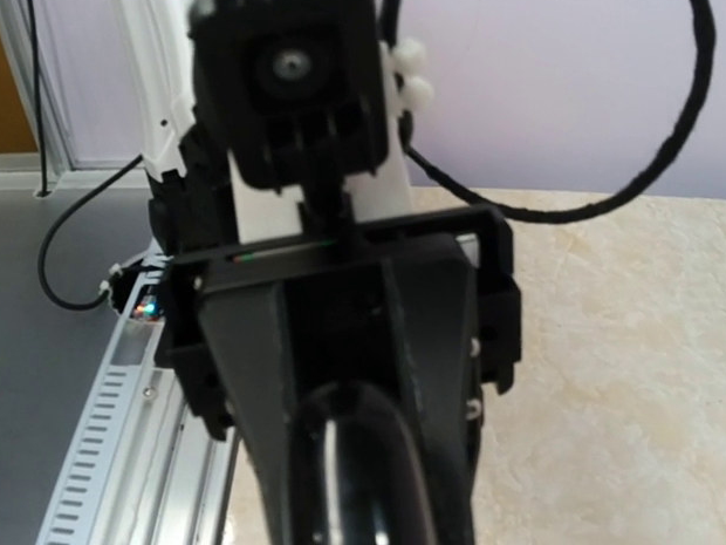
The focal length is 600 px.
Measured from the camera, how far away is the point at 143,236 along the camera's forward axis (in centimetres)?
61.3

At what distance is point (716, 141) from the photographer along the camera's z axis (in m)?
0.67

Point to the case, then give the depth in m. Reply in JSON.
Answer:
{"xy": [355, 474], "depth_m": 0.083}

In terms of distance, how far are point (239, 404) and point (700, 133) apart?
73.0 cm

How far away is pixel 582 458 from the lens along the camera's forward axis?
0.42m

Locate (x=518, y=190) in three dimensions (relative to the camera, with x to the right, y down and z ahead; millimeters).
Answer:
(179, -95, 674)

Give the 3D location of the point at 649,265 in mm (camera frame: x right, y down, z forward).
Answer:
(295, -7, 580)

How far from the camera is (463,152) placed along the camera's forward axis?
70.3cm

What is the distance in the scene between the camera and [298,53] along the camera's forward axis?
0.11 metres

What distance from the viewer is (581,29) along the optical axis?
0.59 m

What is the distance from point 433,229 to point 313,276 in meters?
0.04

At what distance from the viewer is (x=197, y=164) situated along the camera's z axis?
294 mm

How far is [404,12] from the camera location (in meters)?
0.59

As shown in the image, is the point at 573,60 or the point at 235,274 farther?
the point at 573,60

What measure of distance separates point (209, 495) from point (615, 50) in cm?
59.1

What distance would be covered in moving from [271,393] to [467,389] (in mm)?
41

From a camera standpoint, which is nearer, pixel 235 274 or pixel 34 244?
pixel 235 274

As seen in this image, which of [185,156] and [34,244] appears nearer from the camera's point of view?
[185,156]
